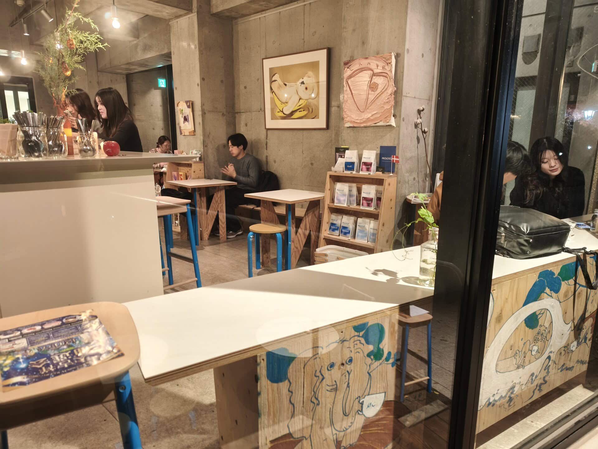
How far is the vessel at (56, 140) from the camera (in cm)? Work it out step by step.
Opposite edges: (56, 128), (56, 157)
True size ~ 13.6 cm
Size in pixels = 157 - 128 = 29 px
Focal length ~ 400 px
Depth = focal length * true size / size in pixels = 400 * 13.6 / 29 = 187.6 cm
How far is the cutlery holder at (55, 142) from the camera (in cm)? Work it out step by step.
Opposite edges: (56, 128), (56, 157)
True size ~ 13.7 cm
Size in pixels = 157 - 128 = 29 px
Depth = focal length * true size / size in pixels = 400 * 13.7 / 29 = 189.0 cm
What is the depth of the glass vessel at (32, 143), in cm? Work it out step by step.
Opposite edges: (32, 126), (32, 157)
True size ~ 14.0 cm
Size in pixels = 157 - 126 = 31 px
Depth = focal length * true size / size in pixels = 400 * 14.0 / 31 = 180.6 cm
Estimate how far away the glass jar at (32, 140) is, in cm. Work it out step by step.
Opposite edges: (32, 126), (32, 157)
True size ~ 14.0 cm
Size in pixels = 157 - 126 = 31 px
Depth = focal length * true size / size in pixels = 400 * 14.0 / 31 = 180.6 cm
